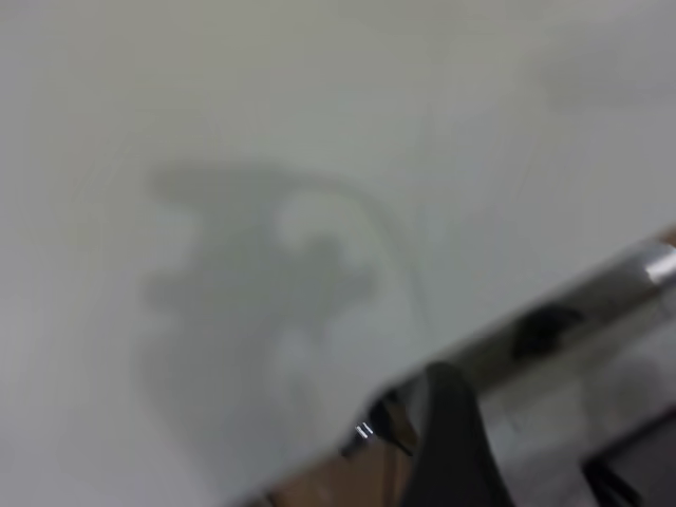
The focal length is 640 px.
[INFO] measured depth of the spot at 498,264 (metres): 0.508
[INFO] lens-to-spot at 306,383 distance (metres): 0.500
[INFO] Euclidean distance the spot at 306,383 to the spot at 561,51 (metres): 0.317
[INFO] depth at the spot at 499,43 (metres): 0.482
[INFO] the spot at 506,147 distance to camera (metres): 0.494
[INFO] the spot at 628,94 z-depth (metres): 0.500
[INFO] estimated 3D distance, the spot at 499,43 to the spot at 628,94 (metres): 0.110
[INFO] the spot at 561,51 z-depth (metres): 0.488
